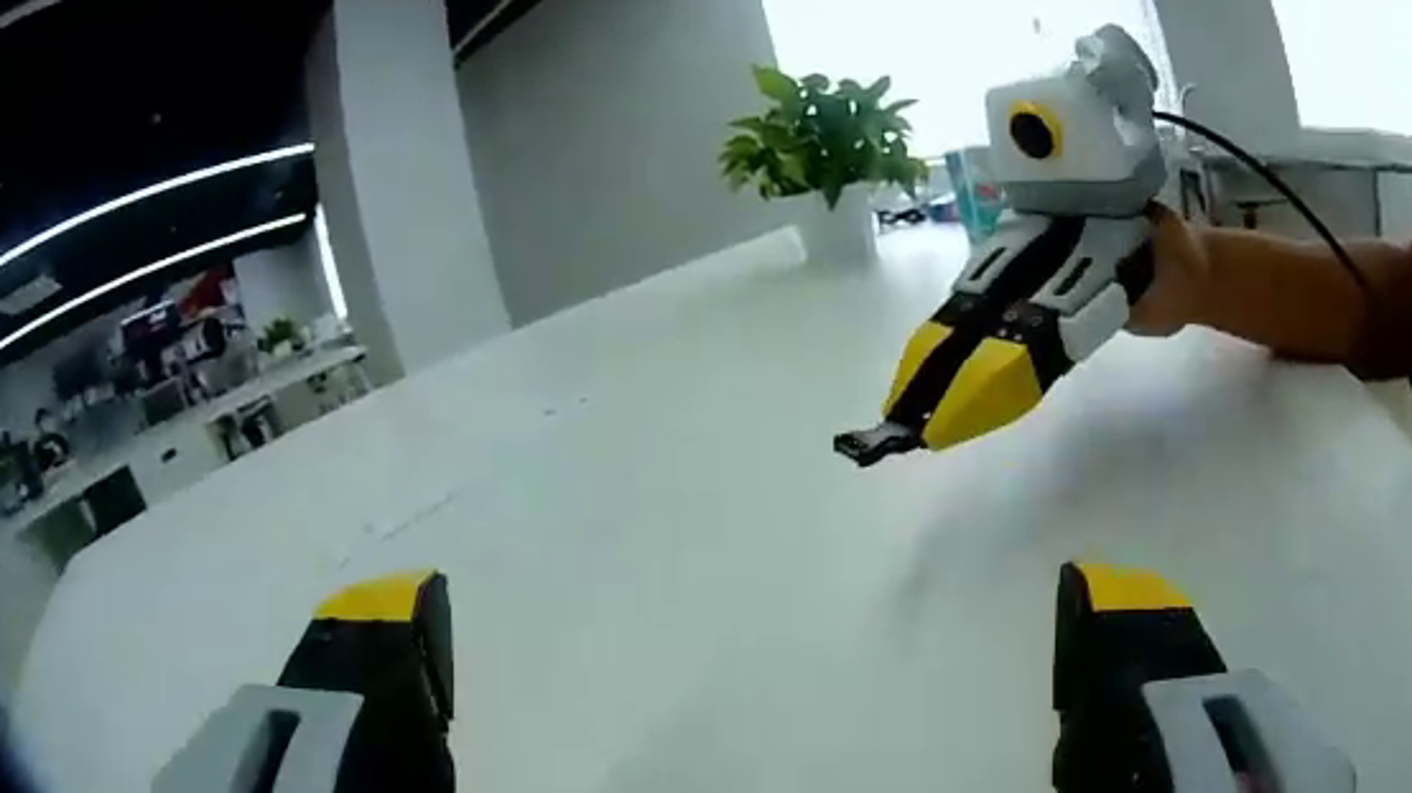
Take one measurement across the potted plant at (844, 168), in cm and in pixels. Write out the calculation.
True size ~ 37.7 cm
Edges: (721, 158), (925, 175)
Size in the image = sqrt((925 - 721)**2 + (175 - 158)**2) = 205 px
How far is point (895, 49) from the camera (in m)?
2.104
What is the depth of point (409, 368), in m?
2.154
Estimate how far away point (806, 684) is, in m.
0.145
